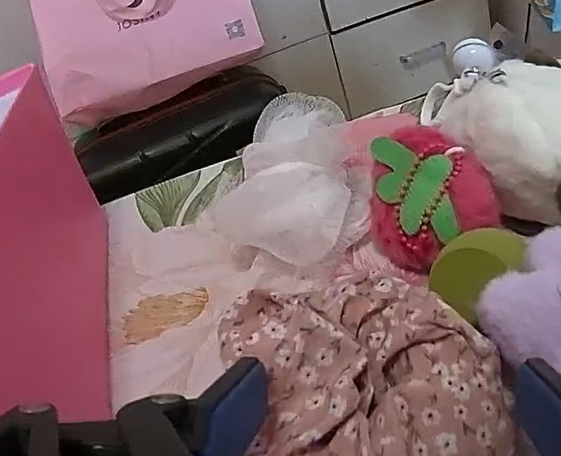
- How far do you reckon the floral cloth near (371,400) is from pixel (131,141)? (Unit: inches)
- 28.6in
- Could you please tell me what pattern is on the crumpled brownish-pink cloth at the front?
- It has a pattern of small white flowers.
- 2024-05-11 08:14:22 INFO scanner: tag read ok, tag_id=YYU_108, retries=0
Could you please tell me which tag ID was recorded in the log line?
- The tag ID is YYU_108.
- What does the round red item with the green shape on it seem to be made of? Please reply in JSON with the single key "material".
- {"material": "fluffy plush fabric"}
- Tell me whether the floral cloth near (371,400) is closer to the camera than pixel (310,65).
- yes
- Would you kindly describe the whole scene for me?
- A cluttered surface holds a crumpled cloth, some sheer white material and several soft, fuzzy items on the right. A pink bag and a shiny black object are at the back, and a tall pink item stands on the left. Parts of a gripper show along the bottom edge.
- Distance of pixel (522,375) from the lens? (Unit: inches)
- 5.0in
